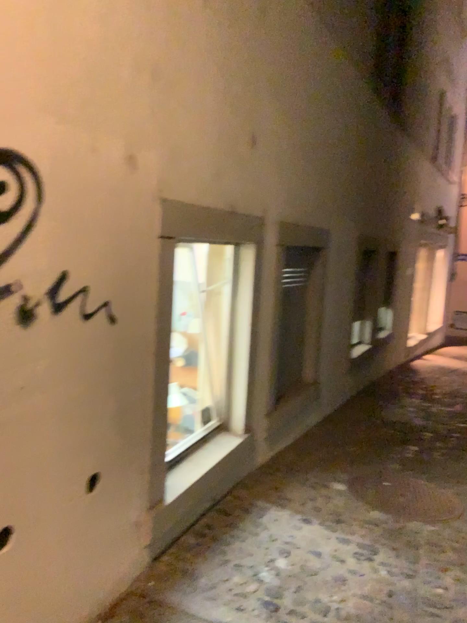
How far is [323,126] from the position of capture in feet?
12.1

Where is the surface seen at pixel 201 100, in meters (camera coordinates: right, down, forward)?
(-0.13, -0.86, 2.18)

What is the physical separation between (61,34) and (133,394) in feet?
3.95

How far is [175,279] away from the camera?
214cm

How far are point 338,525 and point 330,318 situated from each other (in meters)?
2.02

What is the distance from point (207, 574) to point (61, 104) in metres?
1.88

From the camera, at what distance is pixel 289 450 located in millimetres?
3773

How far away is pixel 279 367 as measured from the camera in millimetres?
3594

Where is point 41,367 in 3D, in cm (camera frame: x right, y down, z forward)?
(-54, 18, 148)

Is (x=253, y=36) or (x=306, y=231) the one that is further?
(x=306, y=231)

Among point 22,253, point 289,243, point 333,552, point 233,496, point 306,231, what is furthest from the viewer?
point 306,231

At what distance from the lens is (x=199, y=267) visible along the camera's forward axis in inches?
127

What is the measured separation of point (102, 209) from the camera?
1664mm

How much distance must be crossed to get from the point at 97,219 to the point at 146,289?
1.30 ft

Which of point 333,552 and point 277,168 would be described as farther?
point 277,168

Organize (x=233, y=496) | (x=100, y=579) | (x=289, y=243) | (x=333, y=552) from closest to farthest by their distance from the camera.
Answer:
(x=100, y=579)
(x=333, y=552)
(x=233, y=496)
(x=289, y=243)

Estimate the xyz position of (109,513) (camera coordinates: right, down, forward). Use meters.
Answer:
(-0.44, 0.75, 1.88)

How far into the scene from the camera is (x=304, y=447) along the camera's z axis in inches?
152

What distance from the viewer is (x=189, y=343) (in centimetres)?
249

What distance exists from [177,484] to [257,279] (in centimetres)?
125

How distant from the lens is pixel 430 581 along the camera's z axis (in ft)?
7.62

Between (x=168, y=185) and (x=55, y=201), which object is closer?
(x=55, y=201)

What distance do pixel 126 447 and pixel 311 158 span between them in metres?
2.41
